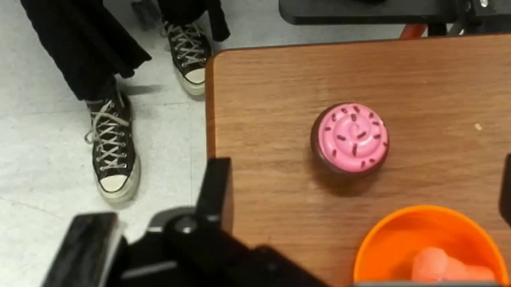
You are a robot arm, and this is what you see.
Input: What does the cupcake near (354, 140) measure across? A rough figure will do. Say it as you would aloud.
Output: forty-seven millimetres
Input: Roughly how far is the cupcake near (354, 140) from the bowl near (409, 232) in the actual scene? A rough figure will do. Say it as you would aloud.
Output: seventy-six millimetres
